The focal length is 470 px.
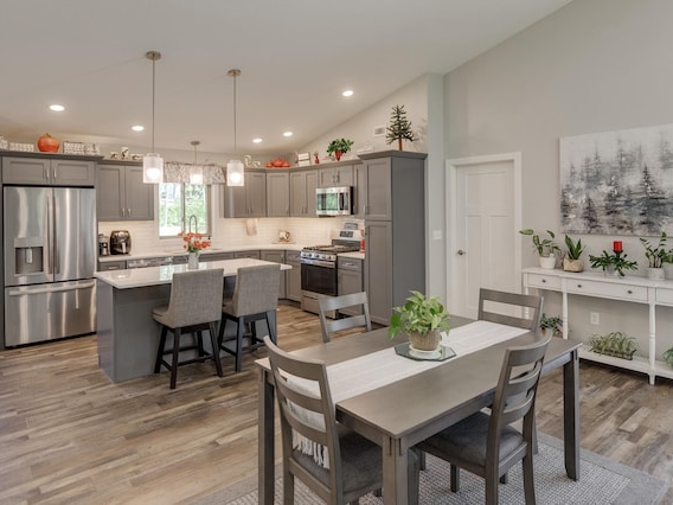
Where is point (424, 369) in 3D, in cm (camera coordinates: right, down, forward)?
(39, 52, 209)

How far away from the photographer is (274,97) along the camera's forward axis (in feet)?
18.2

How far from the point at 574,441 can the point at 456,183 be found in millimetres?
3659

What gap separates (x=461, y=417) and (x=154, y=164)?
3.16m

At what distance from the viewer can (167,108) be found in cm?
539

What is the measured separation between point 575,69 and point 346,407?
4270 mm

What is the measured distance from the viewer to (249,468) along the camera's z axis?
268cm

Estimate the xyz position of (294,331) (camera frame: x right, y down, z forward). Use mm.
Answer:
(-517, 968, 5738)

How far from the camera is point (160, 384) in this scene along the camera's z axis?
3.98m

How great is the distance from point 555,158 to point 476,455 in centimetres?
366

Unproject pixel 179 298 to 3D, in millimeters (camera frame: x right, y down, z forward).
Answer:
(-1279, 372, 3803)

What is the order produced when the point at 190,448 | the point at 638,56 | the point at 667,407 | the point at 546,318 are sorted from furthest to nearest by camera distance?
the point at 546,318
the point at 638,56
the point at 667,407
the point at 190,448

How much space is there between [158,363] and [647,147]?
15.4ft

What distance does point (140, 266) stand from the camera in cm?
613

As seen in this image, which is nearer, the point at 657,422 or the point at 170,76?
the point at 657,422

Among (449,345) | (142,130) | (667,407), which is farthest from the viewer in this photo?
(142,130)

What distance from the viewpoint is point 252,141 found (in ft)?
23.4

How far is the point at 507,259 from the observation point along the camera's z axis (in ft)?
17.2

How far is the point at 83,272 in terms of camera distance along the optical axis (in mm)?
5461

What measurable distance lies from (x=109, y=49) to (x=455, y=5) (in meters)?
3.00

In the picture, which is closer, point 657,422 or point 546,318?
point 657,422

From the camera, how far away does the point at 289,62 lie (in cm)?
469

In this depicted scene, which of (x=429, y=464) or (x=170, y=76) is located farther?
(x=170, y=76)
